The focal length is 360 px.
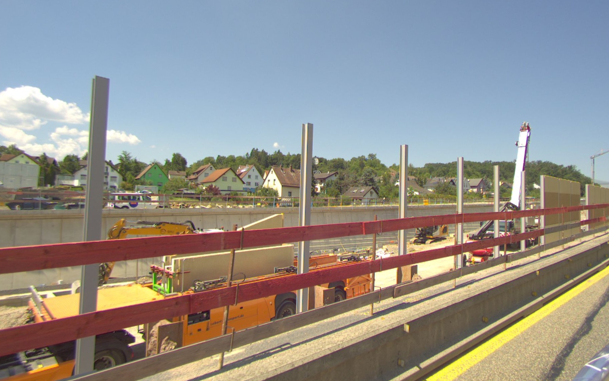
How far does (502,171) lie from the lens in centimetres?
2004

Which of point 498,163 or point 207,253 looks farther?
point 498,163

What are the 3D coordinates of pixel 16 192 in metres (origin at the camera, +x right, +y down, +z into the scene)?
(-17.54, 0.13, 22.00)

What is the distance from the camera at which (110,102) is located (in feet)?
20.6

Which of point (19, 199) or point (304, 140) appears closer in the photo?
point (304, 140)

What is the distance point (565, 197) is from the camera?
3087 centimetres

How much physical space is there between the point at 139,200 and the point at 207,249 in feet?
54.9

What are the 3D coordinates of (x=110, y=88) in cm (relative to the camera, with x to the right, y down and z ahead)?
(-339, -171, 626)

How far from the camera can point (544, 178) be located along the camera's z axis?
87.9 ft

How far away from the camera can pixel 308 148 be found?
9.59m

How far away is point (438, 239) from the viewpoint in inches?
1883

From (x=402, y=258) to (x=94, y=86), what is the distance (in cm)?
2762

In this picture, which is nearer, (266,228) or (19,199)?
(266,228)

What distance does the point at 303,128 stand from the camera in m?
9.78

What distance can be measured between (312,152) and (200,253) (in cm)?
575

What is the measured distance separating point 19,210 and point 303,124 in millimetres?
21488

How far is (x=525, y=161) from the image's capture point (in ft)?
134

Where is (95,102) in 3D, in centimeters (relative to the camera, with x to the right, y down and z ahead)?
(-359, -144, 617)

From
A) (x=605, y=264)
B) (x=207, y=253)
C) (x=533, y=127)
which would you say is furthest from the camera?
(x=533, y=127)

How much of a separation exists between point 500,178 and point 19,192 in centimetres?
2861

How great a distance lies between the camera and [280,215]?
14988 mm

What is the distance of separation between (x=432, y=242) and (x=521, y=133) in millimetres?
16634

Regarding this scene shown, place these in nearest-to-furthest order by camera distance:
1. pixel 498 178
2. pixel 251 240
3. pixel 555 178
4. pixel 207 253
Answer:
pixel 207 253 < pixel 251 240 < pixel 498 178 < pixel 555 178
